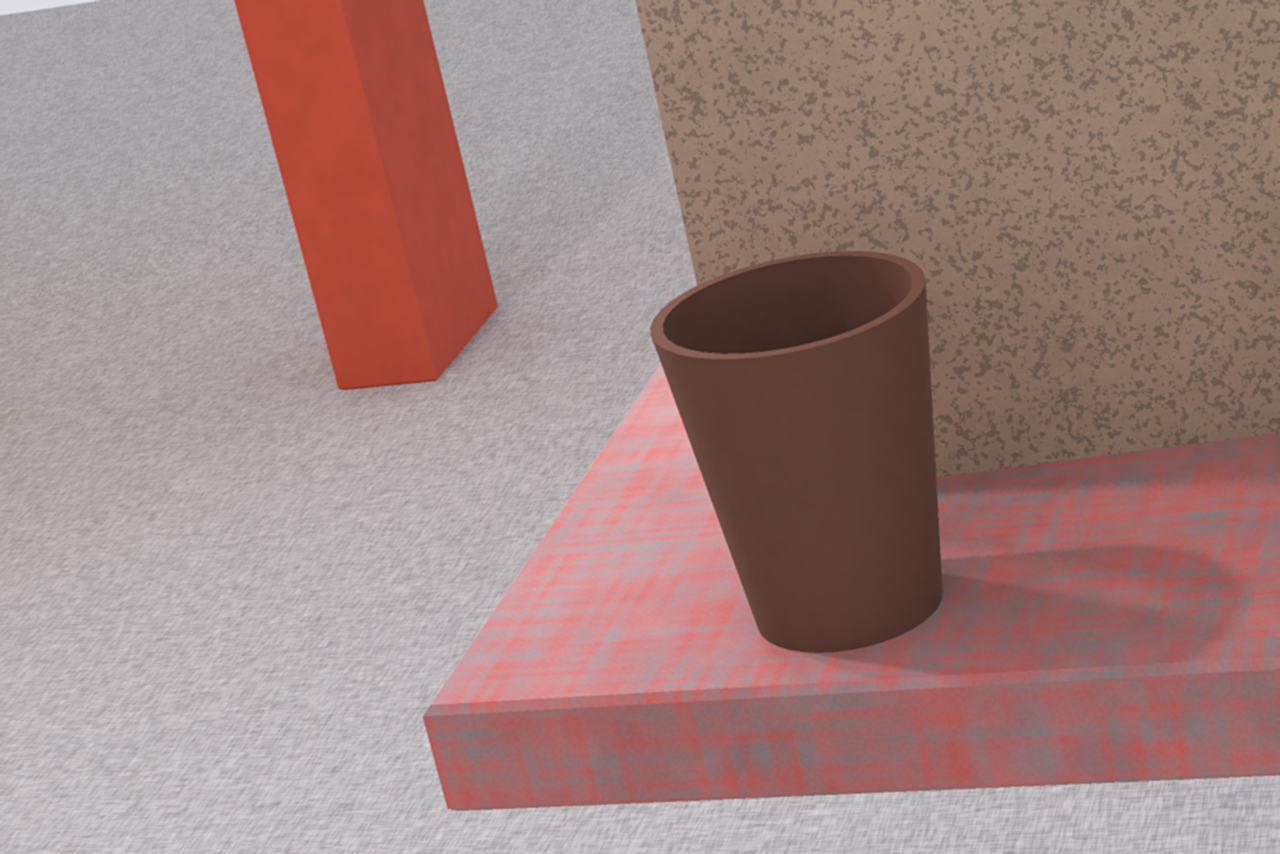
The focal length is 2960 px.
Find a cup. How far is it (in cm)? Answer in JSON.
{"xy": [815, 440], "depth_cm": 67.0}
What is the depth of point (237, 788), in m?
2.60
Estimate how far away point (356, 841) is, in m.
2.47
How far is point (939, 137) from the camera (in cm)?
74.2
